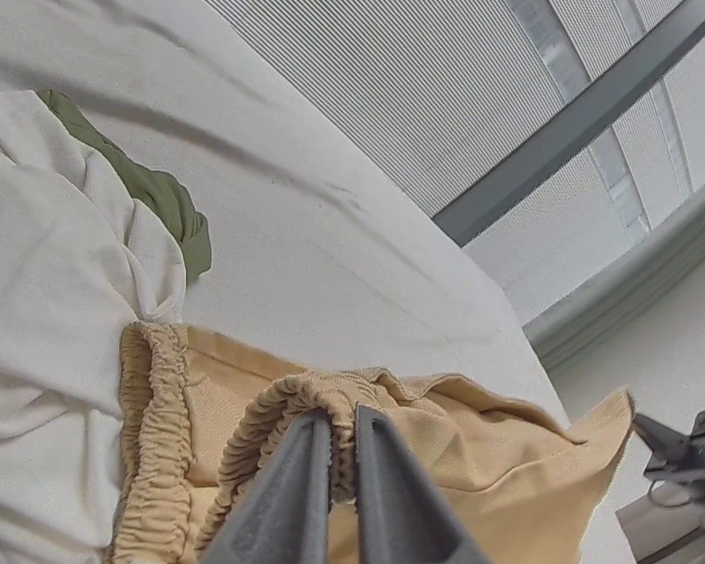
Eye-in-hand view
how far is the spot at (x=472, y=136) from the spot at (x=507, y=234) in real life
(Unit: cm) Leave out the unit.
40.2
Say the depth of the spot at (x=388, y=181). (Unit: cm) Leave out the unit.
113.9
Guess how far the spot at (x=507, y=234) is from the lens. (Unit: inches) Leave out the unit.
57.3
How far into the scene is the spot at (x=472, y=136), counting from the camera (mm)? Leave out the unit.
1289
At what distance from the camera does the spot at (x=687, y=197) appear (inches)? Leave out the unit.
58.9
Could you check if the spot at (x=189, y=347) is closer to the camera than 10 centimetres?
No
